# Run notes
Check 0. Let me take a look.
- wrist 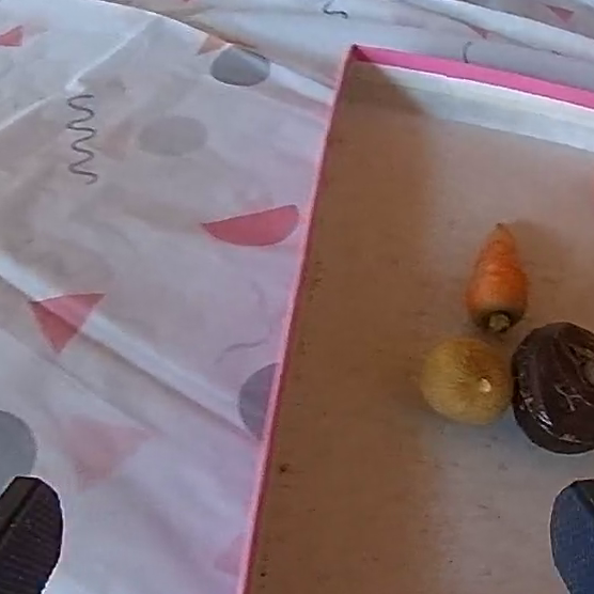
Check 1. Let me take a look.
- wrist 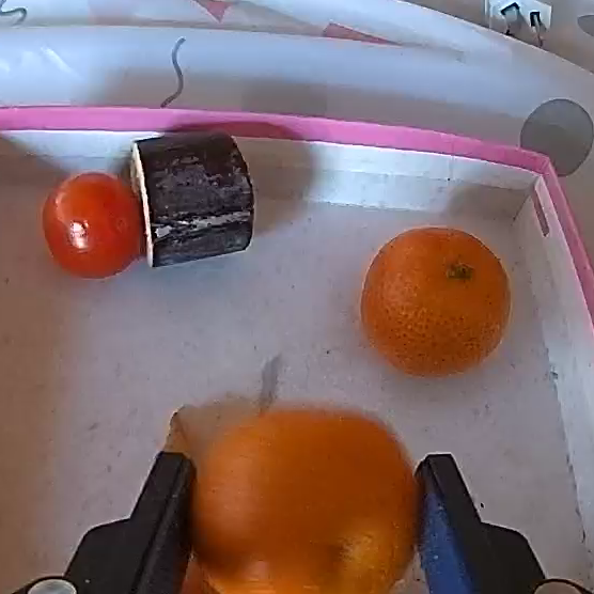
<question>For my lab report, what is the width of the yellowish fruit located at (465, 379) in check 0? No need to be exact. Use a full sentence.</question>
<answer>The real width of the yellowish fruit located at (465, 379) in check 0 is roughly 3 cm.</answer>
